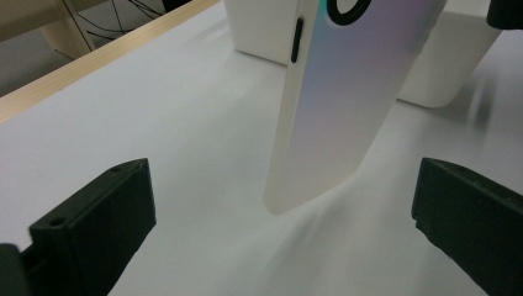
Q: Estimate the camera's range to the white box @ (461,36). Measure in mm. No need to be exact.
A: 207 millimeters
